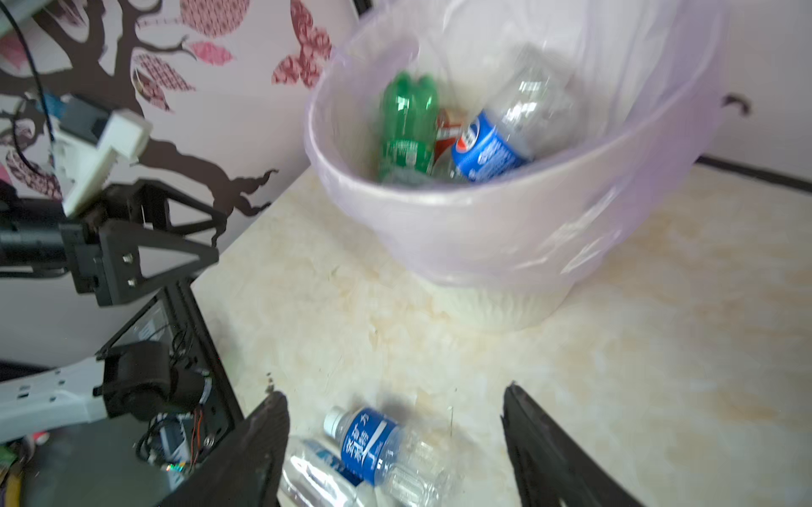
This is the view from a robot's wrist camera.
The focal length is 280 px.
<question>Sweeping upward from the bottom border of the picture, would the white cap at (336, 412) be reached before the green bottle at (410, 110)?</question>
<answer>yes</answer>
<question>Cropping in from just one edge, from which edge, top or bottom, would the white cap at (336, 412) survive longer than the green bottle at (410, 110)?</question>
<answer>top</answer>
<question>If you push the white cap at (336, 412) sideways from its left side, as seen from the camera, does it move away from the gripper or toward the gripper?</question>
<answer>toward the gripper</answer>
